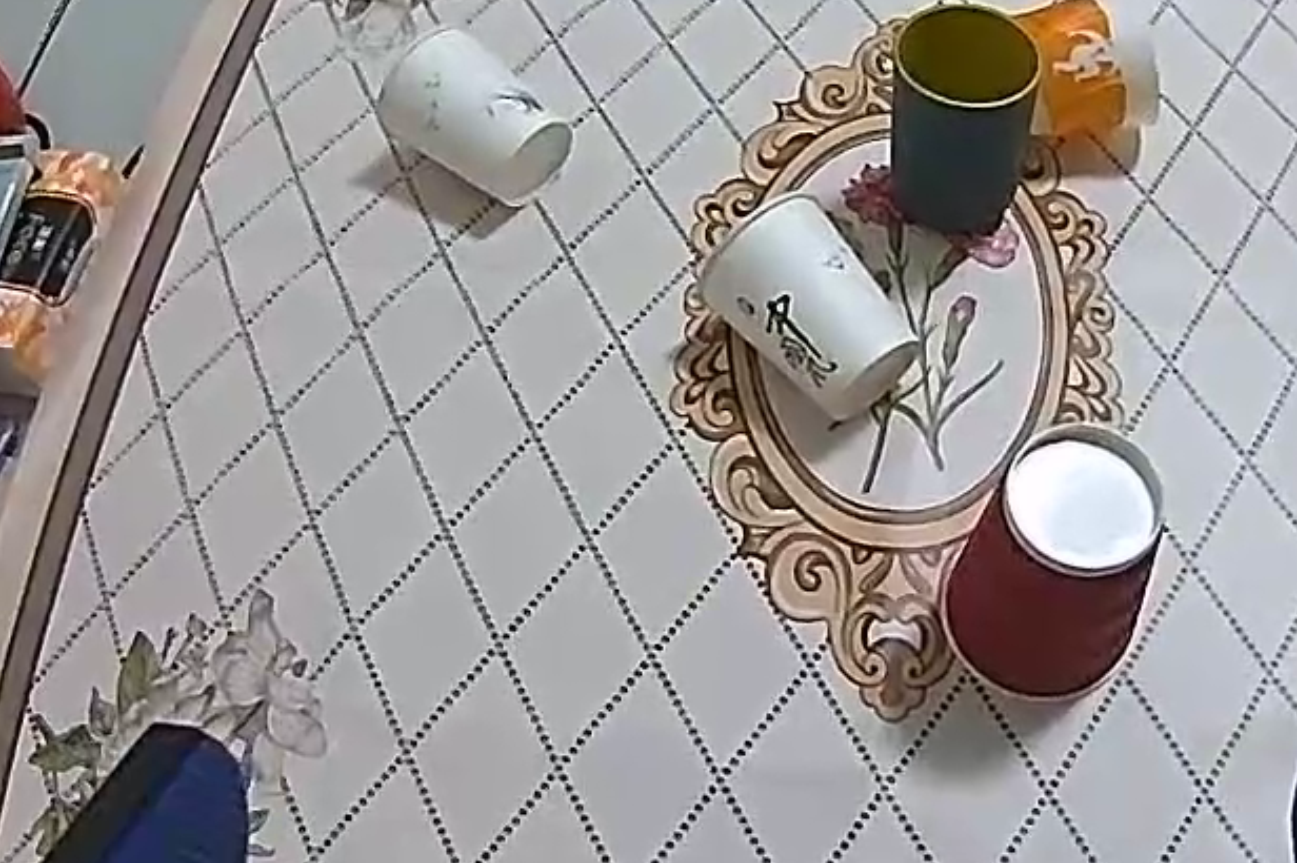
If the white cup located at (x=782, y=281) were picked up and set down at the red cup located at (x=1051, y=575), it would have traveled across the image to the right.
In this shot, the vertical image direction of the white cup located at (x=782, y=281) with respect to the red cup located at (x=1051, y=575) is up.
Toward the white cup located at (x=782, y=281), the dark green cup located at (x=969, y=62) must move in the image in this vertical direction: down.
